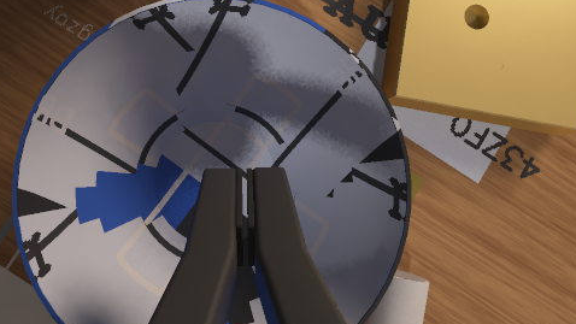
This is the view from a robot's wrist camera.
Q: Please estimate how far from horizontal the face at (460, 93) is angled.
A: 0 degrees
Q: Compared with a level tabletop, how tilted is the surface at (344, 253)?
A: 55 degrees
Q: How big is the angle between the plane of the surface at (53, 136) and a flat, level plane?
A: 60 degrees
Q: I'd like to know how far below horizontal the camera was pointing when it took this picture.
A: 81 degrees
